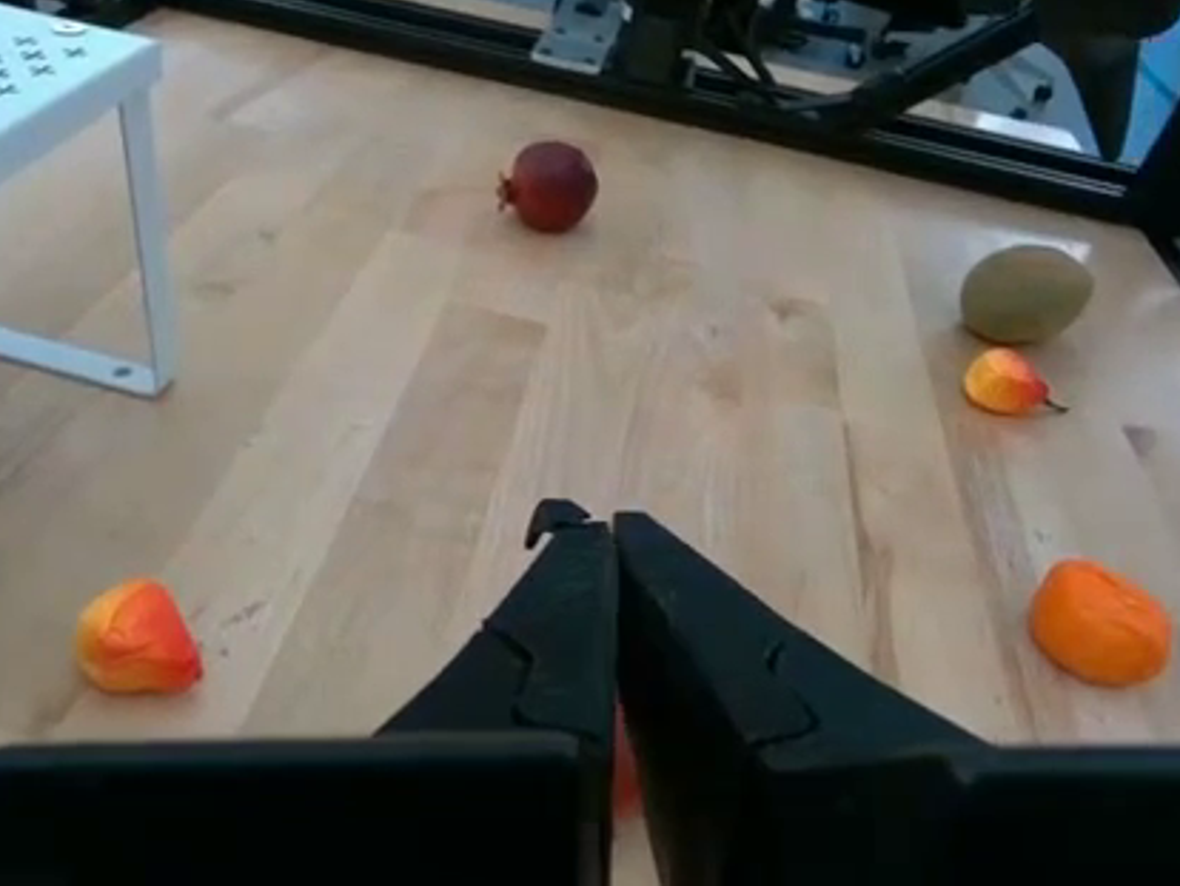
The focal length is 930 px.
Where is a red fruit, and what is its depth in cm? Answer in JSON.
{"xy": [551, 186], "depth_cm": 48.7}
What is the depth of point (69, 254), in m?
0.422
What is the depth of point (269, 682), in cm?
27.2
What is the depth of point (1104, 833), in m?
0.036
